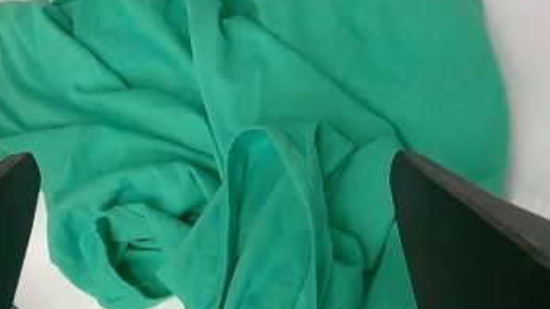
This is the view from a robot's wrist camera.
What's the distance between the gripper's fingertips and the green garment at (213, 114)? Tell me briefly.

I'd put it at 23.6 cm.

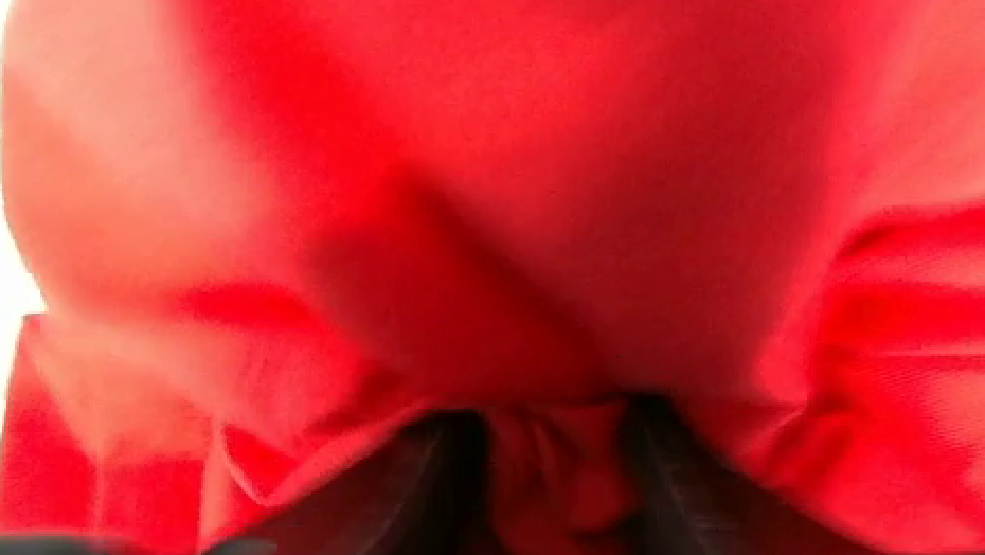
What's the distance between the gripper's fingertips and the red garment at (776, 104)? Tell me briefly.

I'd put it at 6.8 cm.

